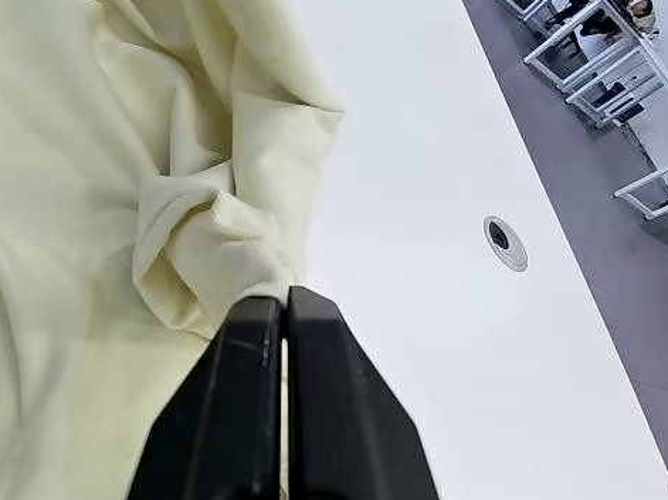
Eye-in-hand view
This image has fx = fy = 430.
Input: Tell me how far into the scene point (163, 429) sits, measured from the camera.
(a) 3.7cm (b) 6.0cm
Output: (b)
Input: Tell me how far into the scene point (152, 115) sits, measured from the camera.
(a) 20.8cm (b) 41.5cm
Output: (a)
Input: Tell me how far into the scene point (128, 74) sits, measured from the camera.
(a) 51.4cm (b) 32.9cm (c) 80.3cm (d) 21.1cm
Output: (d)
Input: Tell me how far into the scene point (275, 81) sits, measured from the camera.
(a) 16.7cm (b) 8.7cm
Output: (a)
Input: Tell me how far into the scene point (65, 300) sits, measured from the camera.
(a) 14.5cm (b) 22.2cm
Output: (a)
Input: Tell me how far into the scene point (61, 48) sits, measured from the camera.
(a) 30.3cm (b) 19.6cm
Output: (b)
